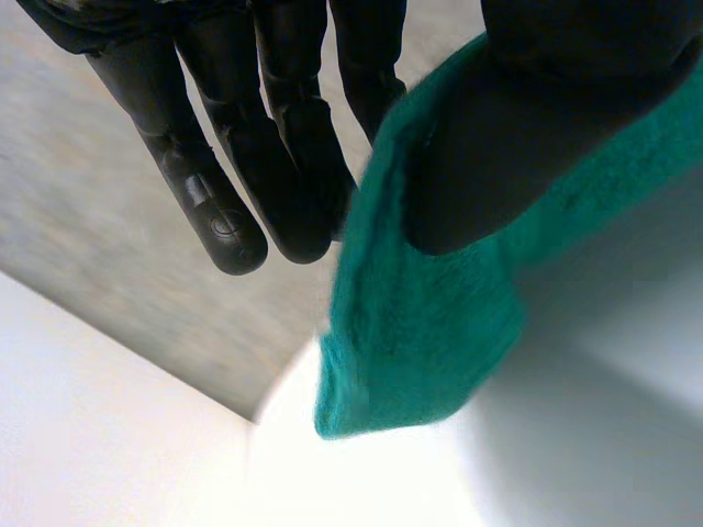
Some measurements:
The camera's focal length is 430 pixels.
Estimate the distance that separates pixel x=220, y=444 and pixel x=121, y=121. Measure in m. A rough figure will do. 0.43m
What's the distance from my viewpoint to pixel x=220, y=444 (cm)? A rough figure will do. 55cm
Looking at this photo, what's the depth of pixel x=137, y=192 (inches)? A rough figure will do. 22in
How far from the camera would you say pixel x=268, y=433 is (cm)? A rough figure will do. 56cm
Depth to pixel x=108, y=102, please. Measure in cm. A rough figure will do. 54cm
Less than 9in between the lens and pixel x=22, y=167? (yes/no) no
